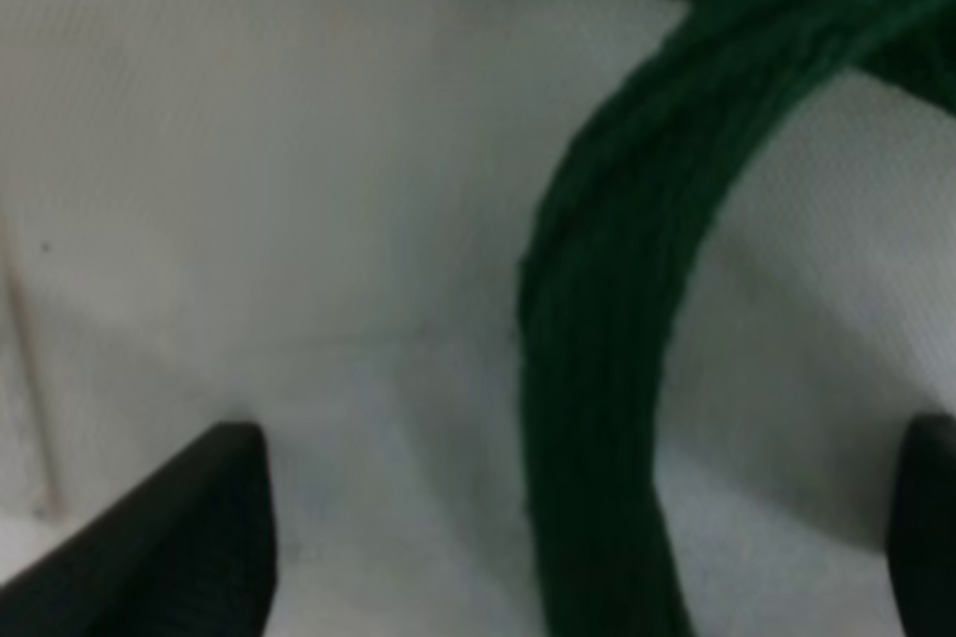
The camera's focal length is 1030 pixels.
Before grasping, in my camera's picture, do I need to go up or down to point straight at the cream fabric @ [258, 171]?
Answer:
Up.
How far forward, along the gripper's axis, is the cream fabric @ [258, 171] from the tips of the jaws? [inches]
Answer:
0.3 in.
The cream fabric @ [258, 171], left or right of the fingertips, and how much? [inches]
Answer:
Left: 1.4 in.
